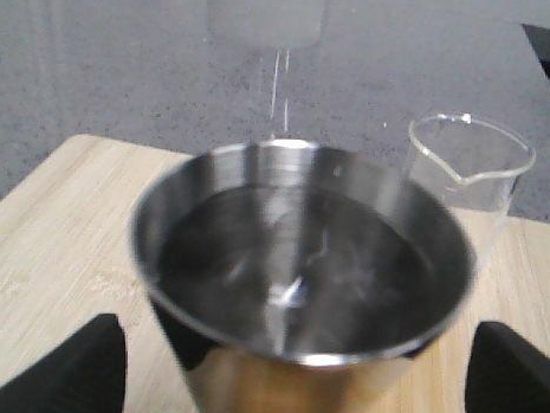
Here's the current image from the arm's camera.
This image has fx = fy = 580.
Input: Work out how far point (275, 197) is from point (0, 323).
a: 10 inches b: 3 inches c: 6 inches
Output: c
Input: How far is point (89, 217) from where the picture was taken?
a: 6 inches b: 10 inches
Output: b
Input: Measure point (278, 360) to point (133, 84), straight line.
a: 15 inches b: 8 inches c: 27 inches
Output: a
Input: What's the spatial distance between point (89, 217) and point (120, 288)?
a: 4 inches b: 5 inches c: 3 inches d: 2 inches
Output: d
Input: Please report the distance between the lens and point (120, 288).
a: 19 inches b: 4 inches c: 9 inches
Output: c
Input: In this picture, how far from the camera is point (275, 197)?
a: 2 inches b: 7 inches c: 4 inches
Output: c
